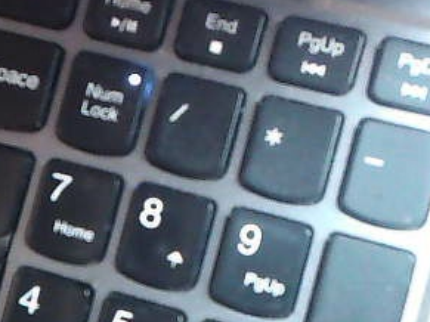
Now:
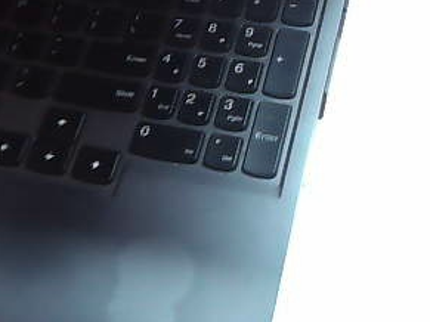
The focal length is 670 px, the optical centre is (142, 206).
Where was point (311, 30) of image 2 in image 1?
[419, 246]
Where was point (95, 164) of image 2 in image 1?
out of view
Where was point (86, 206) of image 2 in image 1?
out of view
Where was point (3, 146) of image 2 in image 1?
out of view
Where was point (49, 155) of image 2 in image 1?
out of view
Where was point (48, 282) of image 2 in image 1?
out of view
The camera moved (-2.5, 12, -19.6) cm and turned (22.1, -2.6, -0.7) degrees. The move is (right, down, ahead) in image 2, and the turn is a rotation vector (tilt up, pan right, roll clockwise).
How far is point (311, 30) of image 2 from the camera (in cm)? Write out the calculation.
In image 1: (419, 246)
Lens distortion: small
Without the rotation = (419, 246) rotated by (-22.1, 2.6, 0.7) degrees = (486, 534)
Disparity in y = 534 - 30 = 504 px
Pixels from centre = 534 - 206 = 328 px
Depth = (focal length * move down - pixels from centre * move ahead) / disparity = (670 * 12 - 328 * (-19.6)) / 504 = (8040 - (-6428.8)) / 504 = 14468.8 / 504 = 28.7 cm
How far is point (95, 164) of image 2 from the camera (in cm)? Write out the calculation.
In image 1: out of view, so can't triangulate
Depth ≈ 27.6 cm
